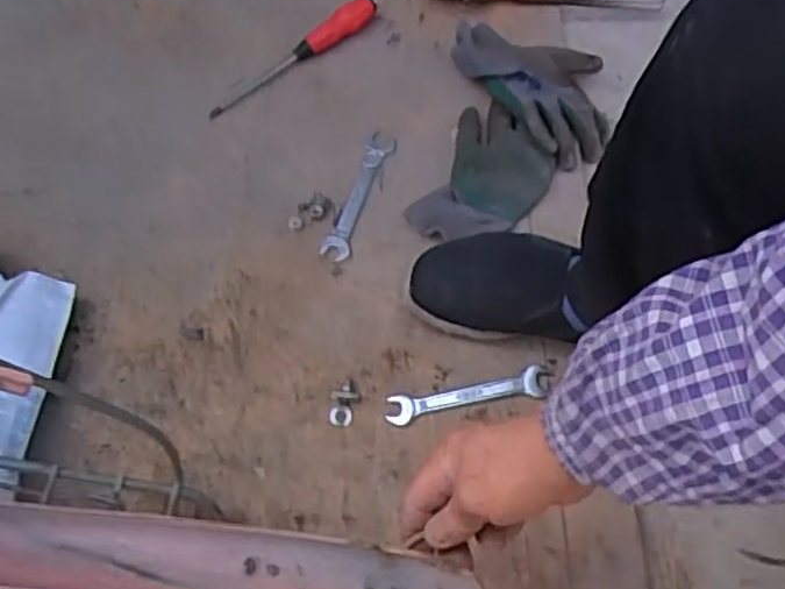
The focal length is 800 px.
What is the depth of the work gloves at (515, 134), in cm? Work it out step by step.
Edges: (488, 25), (428, 237)
True size parallel to the image plane ≈ 23.5 cm
Size in pixels = sqrt((488 - 428)^2 + (237 - 25)^2) = 220 px
Depth = focal length * true size / size in pixels = 800 * 23.5 / 220 = 85.5 cm
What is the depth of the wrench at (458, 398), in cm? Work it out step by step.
Edges: (386, 410), (548, 376)
True size parallel to the image plane ≈ 14.8 cm
Size in pixels = sqrt((548 - 386)^2 + (410 - 376)^2) = 166 px
Depth = focal length * true size / size in pixels = 800 * 14.8 / 166 = 71.3 cm
